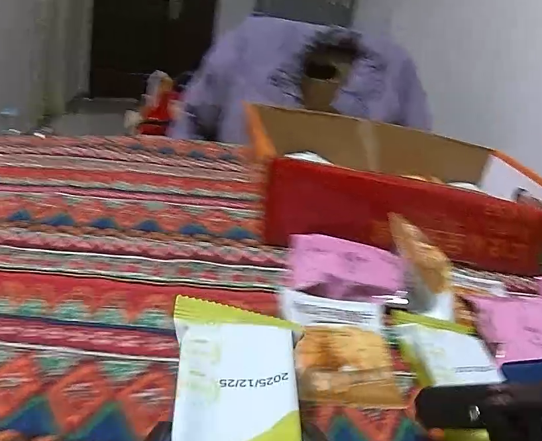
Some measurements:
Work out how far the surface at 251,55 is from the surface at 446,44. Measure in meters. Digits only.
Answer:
0.95
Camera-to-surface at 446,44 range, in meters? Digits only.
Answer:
1.75
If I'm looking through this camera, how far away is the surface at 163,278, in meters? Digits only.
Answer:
0.32
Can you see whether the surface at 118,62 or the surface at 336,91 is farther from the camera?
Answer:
surface at 118,62
